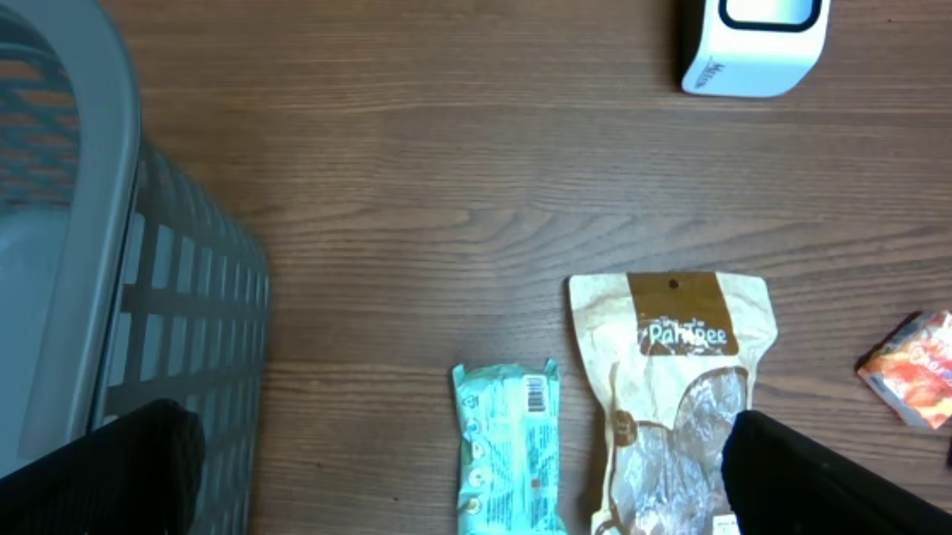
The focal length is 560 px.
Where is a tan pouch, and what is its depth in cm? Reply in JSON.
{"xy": [674, 330], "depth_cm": 39.1}
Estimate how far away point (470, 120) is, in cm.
45.5
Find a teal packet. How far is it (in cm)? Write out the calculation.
Location: (508, 395)
Opposite edges: (462, 455), (558, 452)
Apparent span = √((558 - 462)² + (455 - 452)²) = 96 px
True span ≈ 6.7 cm
Depth = focal length × true span / apparent span = 560 × 6.7 / 96 = 39.1 cm
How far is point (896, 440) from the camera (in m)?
0.408
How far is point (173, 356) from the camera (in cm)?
23.4
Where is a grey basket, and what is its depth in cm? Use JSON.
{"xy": [89, 281], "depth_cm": 13.1}
